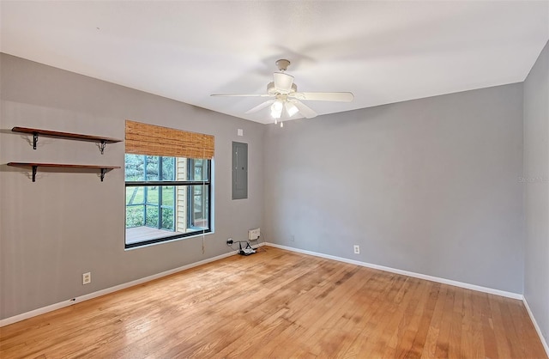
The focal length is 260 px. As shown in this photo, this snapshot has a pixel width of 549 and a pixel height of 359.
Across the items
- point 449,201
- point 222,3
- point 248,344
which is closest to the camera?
point 222,3

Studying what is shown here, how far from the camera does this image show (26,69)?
8.36 ft

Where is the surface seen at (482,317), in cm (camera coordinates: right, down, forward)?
(207, 137, 260)

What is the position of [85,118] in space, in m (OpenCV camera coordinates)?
(-2.12, -0.69, 2.93)

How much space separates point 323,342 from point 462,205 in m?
2.50

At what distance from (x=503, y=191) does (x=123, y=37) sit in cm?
423

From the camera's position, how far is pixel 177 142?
385 cm

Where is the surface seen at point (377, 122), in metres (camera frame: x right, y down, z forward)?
(1.58, -0.87, 3.99)

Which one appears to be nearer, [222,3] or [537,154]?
[222,3]

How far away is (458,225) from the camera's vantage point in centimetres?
335

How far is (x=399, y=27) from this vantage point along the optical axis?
1.95m

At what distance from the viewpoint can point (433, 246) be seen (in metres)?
3.52

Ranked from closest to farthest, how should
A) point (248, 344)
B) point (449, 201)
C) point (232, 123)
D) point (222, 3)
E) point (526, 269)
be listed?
1. point (222, 3)
2. point (248, 344)
3. point (526, 269)
4. point (449, 201)
5. point (232, 123)

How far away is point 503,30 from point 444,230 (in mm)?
2369

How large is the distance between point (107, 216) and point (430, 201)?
4.13m

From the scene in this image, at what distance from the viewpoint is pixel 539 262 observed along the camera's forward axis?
7.73ft

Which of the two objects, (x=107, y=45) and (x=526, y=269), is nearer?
(x=107, y=45)

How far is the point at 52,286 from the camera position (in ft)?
8.84

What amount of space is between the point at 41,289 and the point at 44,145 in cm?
144

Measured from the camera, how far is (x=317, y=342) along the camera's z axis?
7.23 ft

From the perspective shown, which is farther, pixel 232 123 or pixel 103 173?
pixel 232 123

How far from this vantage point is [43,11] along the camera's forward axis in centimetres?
181

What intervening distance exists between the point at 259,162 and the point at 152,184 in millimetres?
2184
